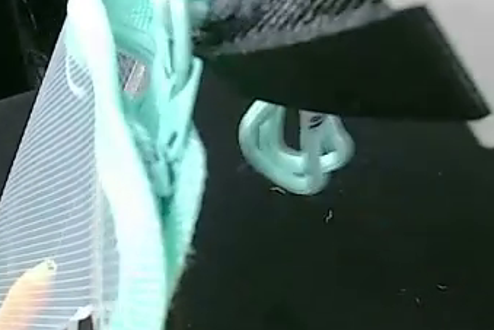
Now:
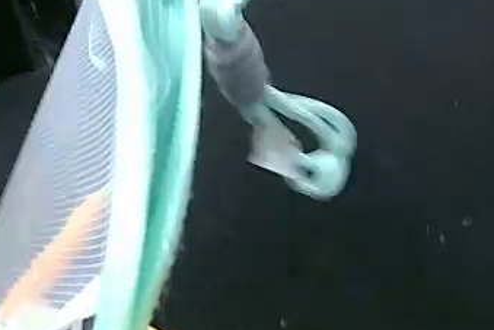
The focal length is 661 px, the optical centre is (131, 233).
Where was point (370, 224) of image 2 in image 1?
[339, 295]
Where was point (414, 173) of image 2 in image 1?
[383, 251]
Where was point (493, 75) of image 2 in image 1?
[462, 168]
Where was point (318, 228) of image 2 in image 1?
[290, 293]
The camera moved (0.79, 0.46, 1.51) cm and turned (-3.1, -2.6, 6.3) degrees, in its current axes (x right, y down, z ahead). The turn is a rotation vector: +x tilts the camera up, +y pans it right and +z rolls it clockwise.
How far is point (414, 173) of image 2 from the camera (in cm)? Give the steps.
In image 1: (383, 251)
Lens distortion: small
Corrected for the turn = (383, 251) rotated by (3.1, 2.6, -6.3) degrees = (417, 185)
Parallax in y = 185 - 173 = 12 px
Pixels from centre = 185 - 233 = -48 px
Depth = (focal length * move down - pixels from centre * move ahead) / parallax = (661 * 0.46 - (-48) * 1.51) / 12 = (304.06 - (-72.48)) / 12 = 376.54 / 12 = 31.4 cm
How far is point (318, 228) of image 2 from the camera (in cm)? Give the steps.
In image 1: (290, 293)
Lens distortion: small
Corrected for the turn = (290, 293) rotated by (3.1, 2.6, -6.3) degrees = (325, 238)
Parallax in y = 238 - 228 = 10 px
Pixels from centre = 238 - 233 = 5 px
Depth = (focal length * move down - pixels from centre * move ahead) / parallax = (661 * 0.46 - 5 * 1.51) / 10 = (304.06 - 7.55) / 10 = 296.51 / 10 = 29.7 cm
